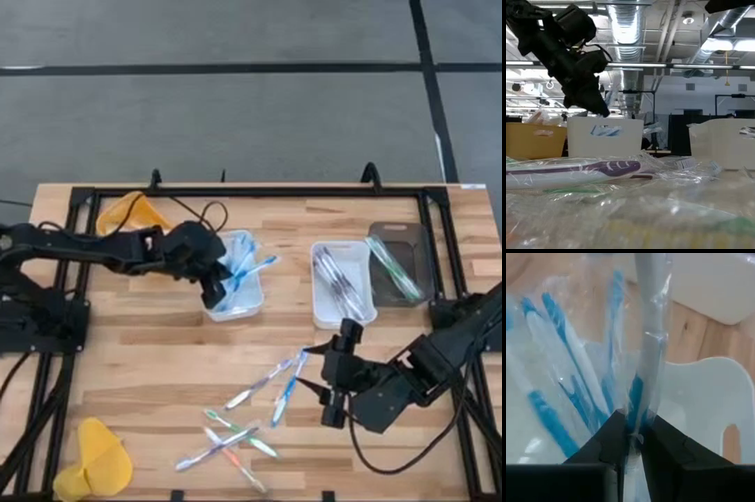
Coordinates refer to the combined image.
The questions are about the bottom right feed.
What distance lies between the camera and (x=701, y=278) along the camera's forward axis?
24.0 cm

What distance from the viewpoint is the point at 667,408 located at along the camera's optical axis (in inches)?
8.57

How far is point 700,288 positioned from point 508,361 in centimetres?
21.1

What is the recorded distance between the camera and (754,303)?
0.802ft

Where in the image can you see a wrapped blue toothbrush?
(646, 343)

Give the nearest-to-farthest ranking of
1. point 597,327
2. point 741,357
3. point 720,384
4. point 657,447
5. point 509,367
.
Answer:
1. point 657,447
2. point 720,384
3. point 509,367
4. point 597,327
5. point 741,357

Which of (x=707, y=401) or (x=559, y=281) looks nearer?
(x=707, y=401)

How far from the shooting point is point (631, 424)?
94 millimetres

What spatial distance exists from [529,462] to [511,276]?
0.196 m

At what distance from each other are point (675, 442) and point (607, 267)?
257 millimetres

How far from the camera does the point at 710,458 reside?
63 millimetres

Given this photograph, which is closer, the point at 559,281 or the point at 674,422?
the point at 674,422

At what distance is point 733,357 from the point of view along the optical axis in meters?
0.267

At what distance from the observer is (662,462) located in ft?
0.232

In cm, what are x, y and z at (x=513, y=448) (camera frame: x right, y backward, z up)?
(-9.5, -17.3, -5.8)

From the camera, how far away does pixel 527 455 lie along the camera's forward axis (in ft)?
0.570

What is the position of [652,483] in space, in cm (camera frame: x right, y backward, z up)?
(0.8, -8.1, -3.8)

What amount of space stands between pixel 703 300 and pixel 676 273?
0.044 metres
